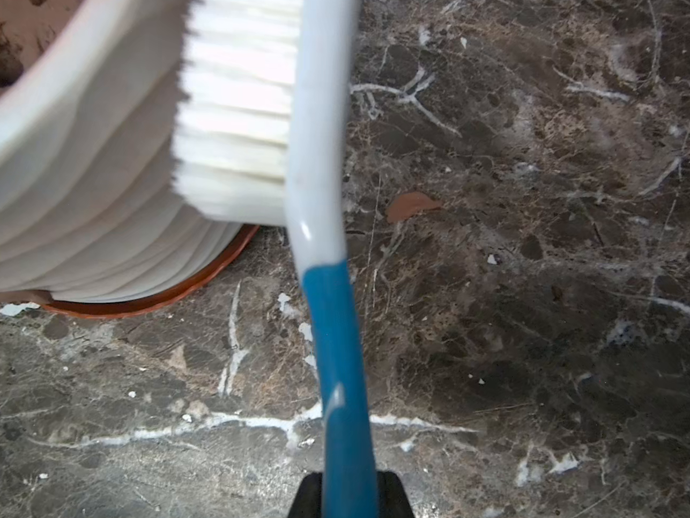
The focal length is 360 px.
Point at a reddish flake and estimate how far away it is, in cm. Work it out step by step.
Position in the image: (412, 206)
Edges: (385, 213), (432, 197)
Apparent size = √((432 − 385)² + (213 − 197)²) = 50 px
Physical size ≈ 3.6 cm
Depth = focal length × physical size ÷ apparent size = 360 × 3.6 ÷ 50 = 25.9 cm
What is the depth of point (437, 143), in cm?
26.6
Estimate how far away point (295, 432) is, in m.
0.239
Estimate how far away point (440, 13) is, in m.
0.277
